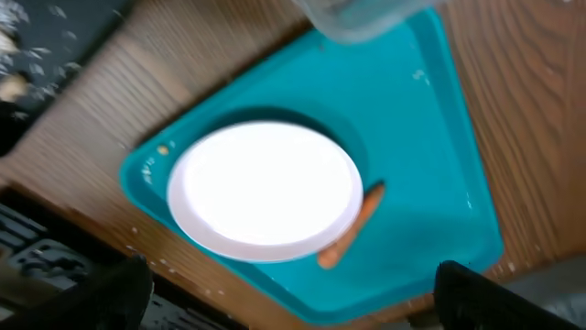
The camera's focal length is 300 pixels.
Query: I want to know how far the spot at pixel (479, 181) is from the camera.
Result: 0.315 meters, roughly.
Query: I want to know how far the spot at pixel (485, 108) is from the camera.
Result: 0.273 meters, roughly.
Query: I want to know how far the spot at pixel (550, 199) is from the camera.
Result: 0.364 meters, roughly.
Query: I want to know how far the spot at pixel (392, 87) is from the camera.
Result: 0.249 meters, roughly.
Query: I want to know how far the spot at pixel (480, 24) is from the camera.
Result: 0.226 meters, roughly.
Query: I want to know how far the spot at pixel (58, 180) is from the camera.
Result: 0.280 meters, roughly.
